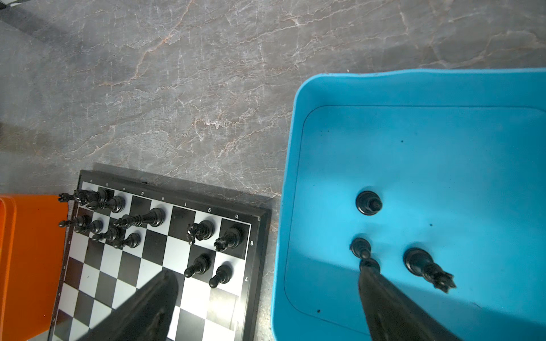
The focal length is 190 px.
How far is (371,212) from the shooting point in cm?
16.0

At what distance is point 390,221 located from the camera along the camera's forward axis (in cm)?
16.2

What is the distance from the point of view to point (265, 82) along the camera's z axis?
0.213 meters

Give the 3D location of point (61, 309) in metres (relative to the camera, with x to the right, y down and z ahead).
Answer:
(-0.274, 0.174, 0.253)

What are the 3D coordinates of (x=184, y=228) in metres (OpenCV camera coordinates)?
(-0.089, 0.059, 0.207)

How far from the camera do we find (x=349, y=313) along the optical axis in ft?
0.534

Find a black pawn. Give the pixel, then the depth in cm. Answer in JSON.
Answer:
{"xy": [360, 248], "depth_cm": 15.9}

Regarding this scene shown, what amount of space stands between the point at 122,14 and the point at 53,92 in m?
0.182

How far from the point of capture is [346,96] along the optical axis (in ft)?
0.534

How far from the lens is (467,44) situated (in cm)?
16.0

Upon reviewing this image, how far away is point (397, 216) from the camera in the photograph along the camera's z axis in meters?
0.160

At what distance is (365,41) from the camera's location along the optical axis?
0.607 ft

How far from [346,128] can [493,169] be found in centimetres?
10.9

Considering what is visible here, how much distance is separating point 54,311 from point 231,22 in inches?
16.77

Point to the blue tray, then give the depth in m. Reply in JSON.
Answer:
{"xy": [414, 88], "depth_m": 0.136}

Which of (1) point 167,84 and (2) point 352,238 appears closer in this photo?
(2) point 352,238

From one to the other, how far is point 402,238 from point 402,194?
3.4 centimetres

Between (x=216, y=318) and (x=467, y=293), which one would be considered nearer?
(x=467, y=293)

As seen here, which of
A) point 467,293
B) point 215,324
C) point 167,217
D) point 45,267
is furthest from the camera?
point 45,267
